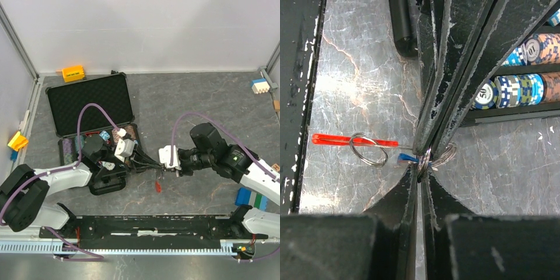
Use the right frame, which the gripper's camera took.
camera depth of pixel 312,150: 311 millimeters
pixel 379,46 depth value: 337 millimeters
estimated 3D distance, pixel 314,38 to pixel 379,46: 81 millimeters
pixel 314,38 range from camera: 319 millimeters
pixel 385,209 distance to camera: 83 millimeters
pixel 385,209 to pixel 312,150 dist: 258 millimeters
